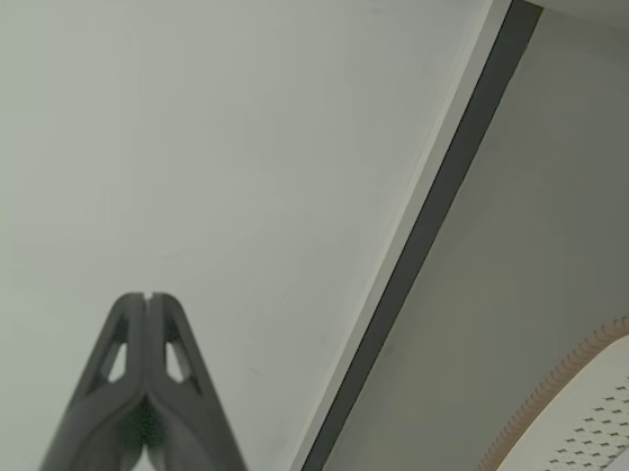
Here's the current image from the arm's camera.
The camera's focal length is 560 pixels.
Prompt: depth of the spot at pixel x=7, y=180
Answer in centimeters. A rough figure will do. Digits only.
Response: 61

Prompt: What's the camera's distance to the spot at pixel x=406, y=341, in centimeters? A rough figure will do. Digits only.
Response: 88

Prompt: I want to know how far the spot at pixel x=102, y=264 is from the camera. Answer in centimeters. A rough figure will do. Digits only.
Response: 71

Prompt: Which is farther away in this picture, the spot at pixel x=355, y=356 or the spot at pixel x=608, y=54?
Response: spot at pixel x=355, y=356

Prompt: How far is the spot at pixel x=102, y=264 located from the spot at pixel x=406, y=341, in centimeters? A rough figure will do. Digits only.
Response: 47

